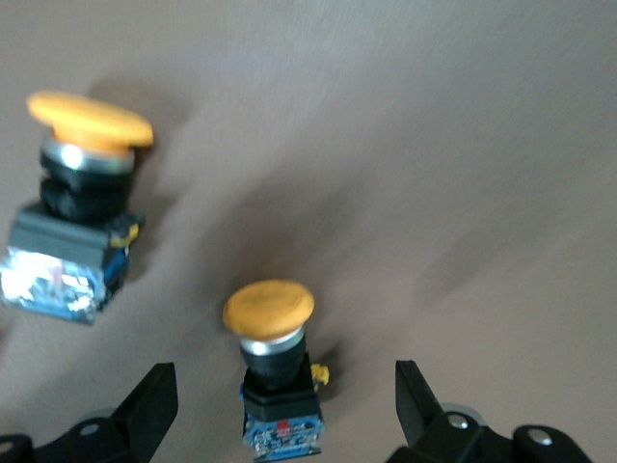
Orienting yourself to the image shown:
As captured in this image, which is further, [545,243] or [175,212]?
[545,243]

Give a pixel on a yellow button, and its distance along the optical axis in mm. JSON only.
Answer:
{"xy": [272, 362], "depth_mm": 157}

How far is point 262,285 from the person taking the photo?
168mm

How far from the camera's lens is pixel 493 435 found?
10.5 centimetres

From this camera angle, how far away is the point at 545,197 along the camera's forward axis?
0.180 meters

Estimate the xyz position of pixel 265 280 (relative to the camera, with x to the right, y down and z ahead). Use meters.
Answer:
(-0.021, 0.022, 0.177)

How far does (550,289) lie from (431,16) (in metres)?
0.149

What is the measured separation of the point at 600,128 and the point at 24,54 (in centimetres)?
24.7

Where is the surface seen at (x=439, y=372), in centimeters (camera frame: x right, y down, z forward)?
(7.0, 7.7, 20.3)

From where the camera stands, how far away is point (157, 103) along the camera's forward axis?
15.0cm

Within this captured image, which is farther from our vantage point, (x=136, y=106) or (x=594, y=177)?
(x=594, y=177)

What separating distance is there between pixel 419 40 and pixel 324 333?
0.141m

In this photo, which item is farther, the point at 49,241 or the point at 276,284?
the point at 276,284

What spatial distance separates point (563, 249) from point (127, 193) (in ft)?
0.694

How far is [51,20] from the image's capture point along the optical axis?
0.138 metres

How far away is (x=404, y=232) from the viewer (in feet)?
0.583

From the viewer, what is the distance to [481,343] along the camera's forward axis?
0.201 meters

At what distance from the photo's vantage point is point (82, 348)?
17.7cm
